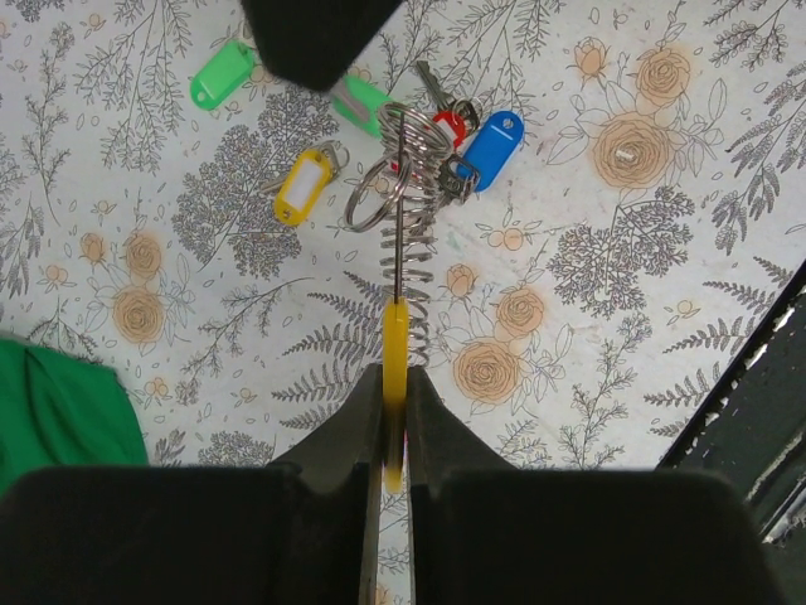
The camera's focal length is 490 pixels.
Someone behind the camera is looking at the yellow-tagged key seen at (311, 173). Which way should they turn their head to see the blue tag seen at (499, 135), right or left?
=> Right
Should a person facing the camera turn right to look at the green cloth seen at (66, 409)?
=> Yes
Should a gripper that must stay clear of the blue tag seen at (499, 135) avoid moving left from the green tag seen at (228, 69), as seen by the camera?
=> No
